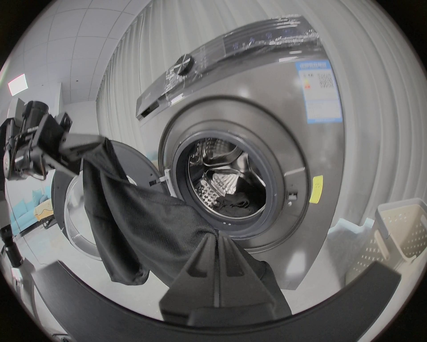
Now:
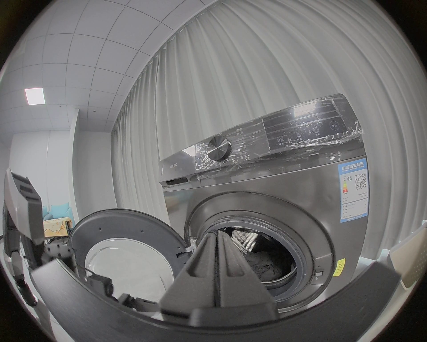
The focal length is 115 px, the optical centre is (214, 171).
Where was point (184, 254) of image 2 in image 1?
[157, 184]
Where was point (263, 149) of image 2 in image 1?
[220, 55]
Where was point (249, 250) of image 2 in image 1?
[227, 192]
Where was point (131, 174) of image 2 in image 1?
[119, 136]
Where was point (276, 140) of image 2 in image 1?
[232, 46]
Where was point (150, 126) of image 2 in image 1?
[134, 82]
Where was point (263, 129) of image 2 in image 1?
[222, 41]
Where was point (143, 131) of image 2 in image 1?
[127, 90]
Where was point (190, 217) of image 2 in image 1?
[162, 144]
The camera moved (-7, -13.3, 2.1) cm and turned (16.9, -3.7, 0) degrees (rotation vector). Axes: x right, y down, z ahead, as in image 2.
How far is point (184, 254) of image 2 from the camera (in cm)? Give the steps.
In image 1: (157, 184)
Lens distortion: too large to triangulate
Estimated depth ≈ 33.5 cm
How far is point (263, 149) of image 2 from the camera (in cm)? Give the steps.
In image 1: (220, 55)
Lens distortion: too large to triangulate
Estimated depth ≈ 21.0 cm
